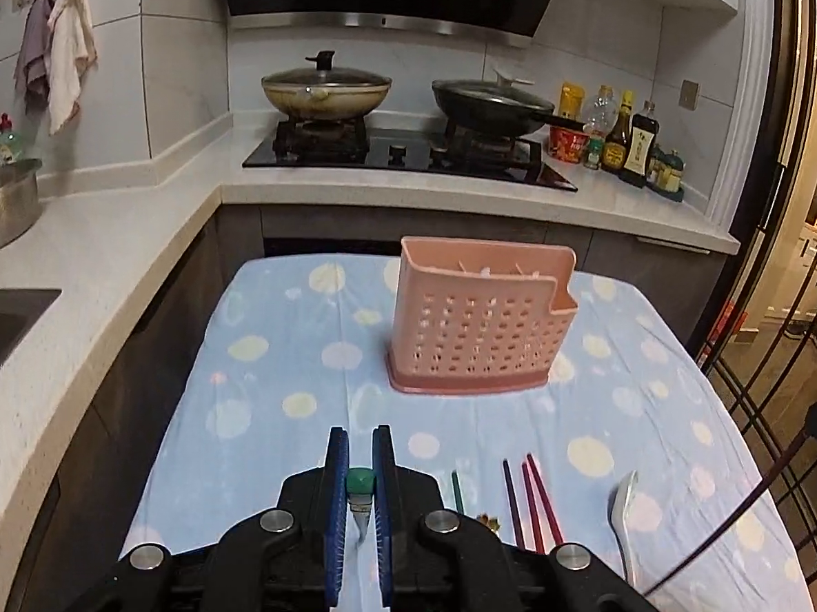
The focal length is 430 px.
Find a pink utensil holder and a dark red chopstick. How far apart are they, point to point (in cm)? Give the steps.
Pink utensil holder: pixel (482, 314), depth ~ 37.7 cm
Dark red chopstick: pixel (509, 485), depth ~ 34.5 cm
Gap across the image ~ 15.5 cm
Depth gap = 37.7 - 34.5 = 3.2 cm
Total distance = sqrt(gap across the image**2 + depth gap**2) = sqrt(15.5**2 + 3.2**2) = 15.8 cm
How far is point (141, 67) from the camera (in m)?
0.61
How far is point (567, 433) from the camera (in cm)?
39.6
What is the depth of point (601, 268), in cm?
88.3
